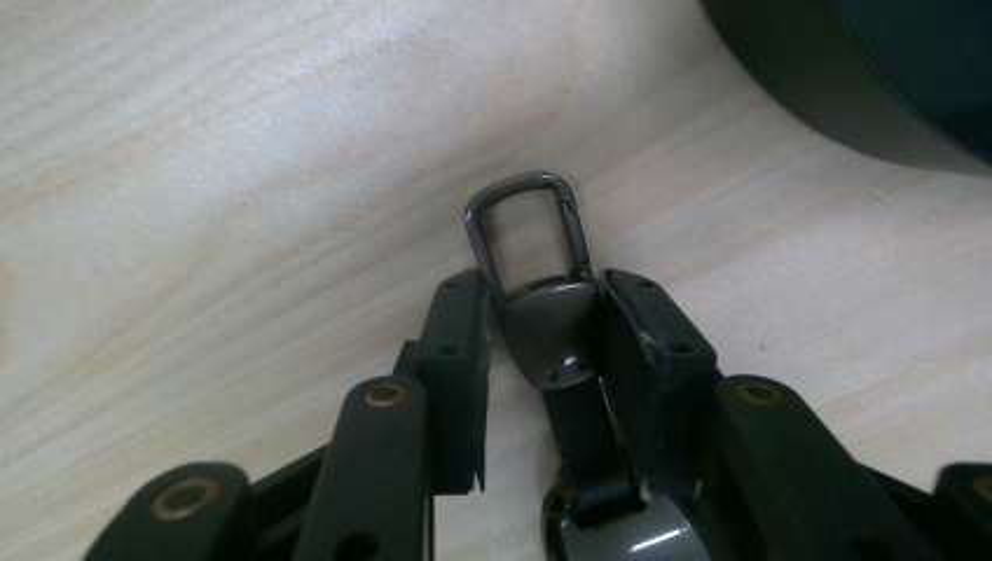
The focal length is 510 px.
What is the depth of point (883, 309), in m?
0.112
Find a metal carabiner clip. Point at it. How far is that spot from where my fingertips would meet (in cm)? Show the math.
Where the fingertips would meet: pixel (539, 314), depth ≈ 11.4 cm
Metal carabiner clip: pixel (548, 314), depth ≈ 8.7 cm
Forward = object depth − fingertip depth = 8.7 − 11.4 = -2.7 cm
Right of the fingertips ≈ -0.1 cm
Down from the fingertips ≈ -0.2 cm
Total distance = √(forward² + right² + down²) = √((-2.7)² + (-0.1)² + (-0.2)²) = 2.7 cm
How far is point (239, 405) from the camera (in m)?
0.111
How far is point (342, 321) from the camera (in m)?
0.106
